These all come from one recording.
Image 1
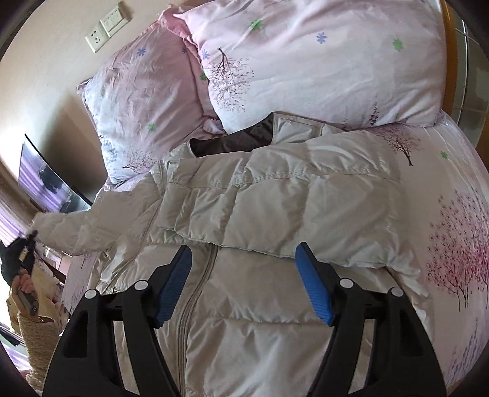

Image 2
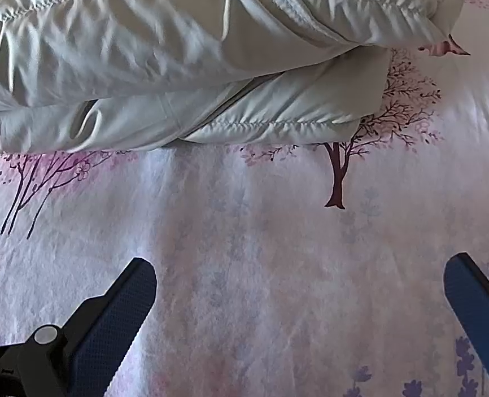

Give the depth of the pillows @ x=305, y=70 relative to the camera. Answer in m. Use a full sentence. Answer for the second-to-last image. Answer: The photo places the pillows @ x=305, y=70 at a depth of 0.243 meters.
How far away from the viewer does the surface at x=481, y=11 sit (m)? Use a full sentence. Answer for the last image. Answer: Relative to the camera, the surface at x=481, y=11 sits at a depth of 0.193 meters.
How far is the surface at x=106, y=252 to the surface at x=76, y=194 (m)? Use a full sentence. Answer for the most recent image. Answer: The Euclidean distance from the surface at x=106, y=252 to the surface at x=76, y=194 measures 0.044 meters.
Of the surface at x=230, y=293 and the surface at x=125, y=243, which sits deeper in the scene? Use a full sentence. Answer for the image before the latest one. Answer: Looking at the surface at x=230, y=293 and the surface at x=125, y=243, the one further back is the surface at x=125, y=243.
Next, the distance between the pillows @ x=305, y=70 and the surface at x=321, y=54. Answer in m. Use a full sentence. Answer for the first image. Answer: Measured point to point, the pillows @ x=305, y=70 and the surface at x=321, y=54 are 0.043 meters apart.
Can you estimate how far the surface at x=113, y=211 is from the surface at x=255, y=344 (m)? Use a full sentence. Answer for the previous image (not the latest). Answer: Measured in 3D, the distance from the surface at x=255, y=344 to the surface at x=113, y=211 is 0.413 meters.
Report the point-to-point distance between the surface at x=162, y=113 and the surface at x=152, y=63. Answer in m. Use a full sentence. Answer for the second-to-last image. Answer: In the real scene, the surface at x=162, y=113 and the surface at x=152, y=63 are separated by 0.137 meters, point to point.
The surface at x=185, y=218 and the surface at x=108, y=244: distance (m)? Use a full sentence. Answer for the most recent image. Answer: The segment joining the surface at x=185, y=218 and the surface at x=108, y=244 has a length of 0.043 meters.
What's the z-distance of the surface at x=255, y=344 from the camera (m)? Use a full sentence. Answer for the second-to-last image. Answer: The surface at x=255, y=344 is at a depth of 0.127 meters.
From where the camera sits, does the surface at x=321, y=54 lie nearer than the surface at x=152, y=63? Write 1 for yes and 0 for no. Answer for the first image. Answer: 1
